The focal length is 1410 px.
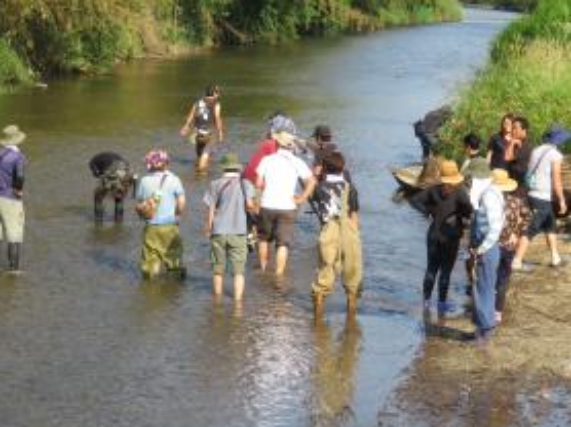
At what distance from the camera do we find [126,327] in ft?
44.9

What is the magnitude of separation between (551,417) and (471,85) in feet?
56.2

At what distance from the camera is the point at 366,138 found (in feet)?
97.3

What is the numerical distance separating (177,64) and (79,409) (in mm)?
37195

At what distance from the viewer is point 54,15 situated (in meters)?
39.5

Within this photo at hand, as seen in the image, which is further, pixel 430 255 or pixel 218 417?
pixel 430 255

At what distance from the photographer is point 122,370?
12.2 meters

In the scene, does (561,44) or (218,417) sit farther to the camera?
(561,44)

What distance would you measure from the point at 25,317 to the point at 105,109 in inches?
763

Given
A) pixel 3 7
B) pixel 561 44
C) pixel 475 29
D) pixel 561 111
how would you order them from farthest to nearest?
1. pixel 475 29
2. pixel 3 7
3. pixel 561 44
4. pixel 561 111

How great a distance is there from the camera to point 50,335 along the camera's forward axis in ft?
43.7

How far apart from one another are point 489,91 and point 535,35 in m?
5.99

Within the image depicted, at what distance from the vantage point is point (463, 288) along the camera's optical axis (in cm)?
1575

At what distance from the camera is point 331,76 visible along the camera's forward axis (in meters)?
45.3

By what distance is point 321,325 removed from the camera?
45.5 ft

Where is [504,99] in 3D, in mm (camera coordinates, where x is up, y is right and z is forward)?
(1906, 3657, 23440)

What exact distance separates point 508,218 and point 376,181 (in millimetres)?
9447

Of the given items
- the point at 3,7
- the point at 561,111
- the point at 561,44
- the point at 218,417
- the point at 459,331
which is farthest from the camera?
the point at 3,7

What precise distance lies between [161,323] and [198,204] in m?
7.09

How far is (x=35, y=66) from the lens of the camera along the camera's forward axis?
4158 cm

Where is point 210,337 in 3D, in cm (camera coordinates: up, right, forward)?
(-118, -71, 1333)

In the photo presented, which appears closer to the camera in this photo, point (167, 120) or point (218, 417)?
point (218, 417)

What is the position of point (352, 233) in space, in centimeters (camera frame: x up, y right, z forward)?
(-20, 67, 1409)
